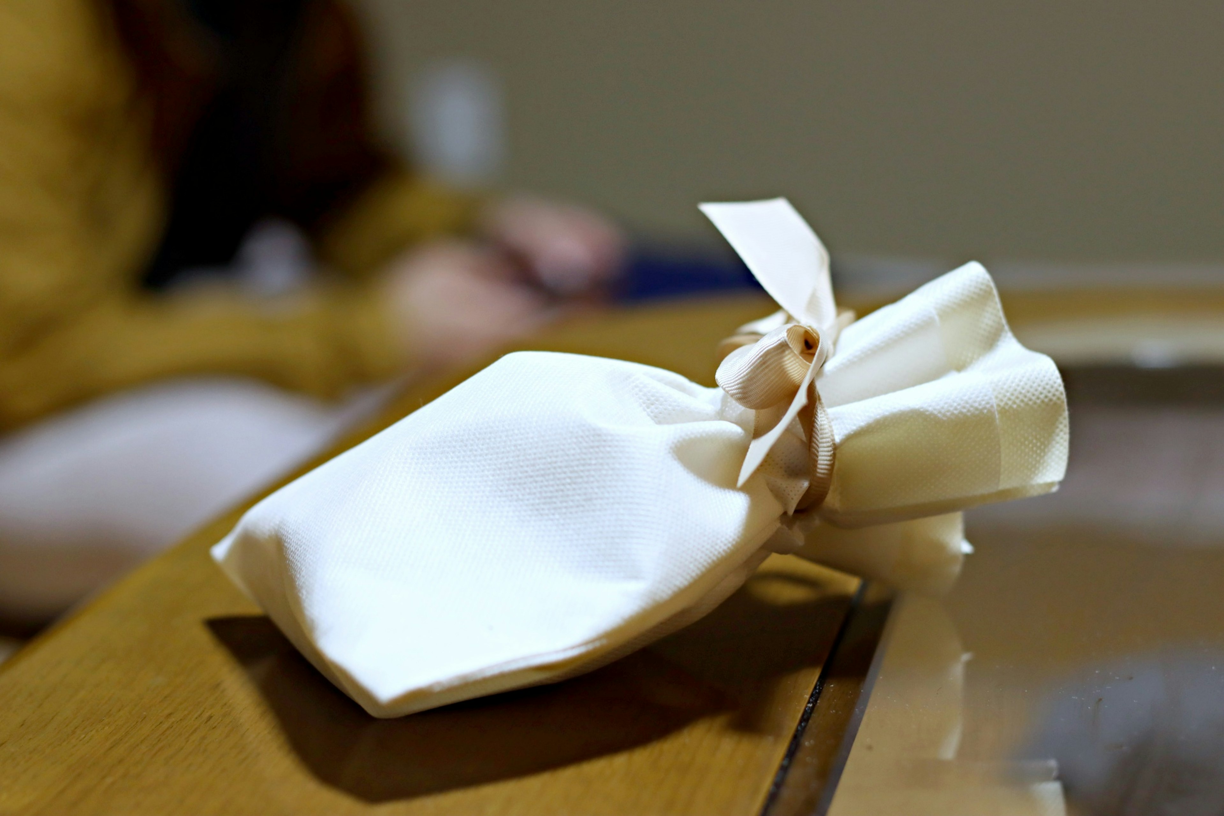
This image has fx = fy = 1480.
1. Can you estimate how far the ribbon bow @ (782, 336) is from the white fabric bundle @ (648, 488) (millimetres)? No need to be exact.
Roughly 46 millimetres.
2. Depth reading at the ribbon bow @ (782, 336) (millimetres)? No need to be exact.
Roughly 323 millimetres.
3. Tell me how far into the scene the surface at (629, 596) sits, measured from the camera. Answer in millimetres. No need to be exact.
Roughly 303 millimetres.
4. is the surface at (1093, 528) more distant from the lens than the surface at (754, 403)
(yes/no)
Yes.
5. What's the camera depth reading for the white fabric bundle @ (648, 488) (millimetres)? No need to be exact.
Roughly 312 millimetres.
